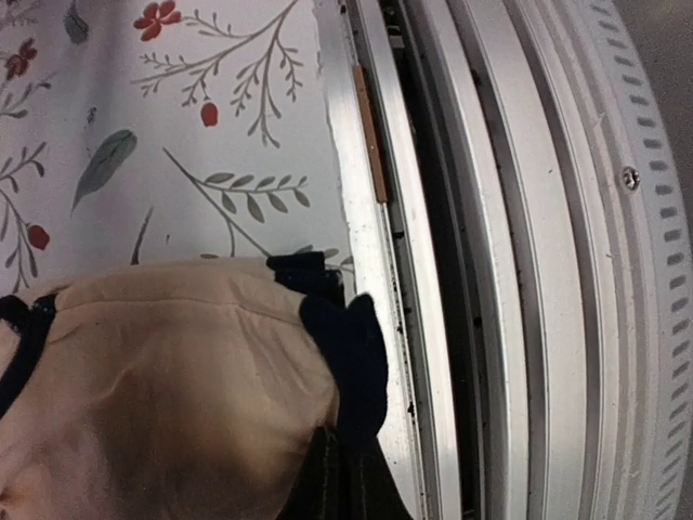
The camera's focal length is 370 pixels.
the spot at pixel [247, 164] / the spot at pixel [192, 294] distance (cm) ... 4.1
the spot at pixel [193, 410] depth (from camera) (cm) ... 8.6
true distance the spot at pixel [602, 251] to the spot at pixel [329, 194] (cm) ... 10.6
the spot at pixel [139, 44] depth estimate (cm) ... 10.1
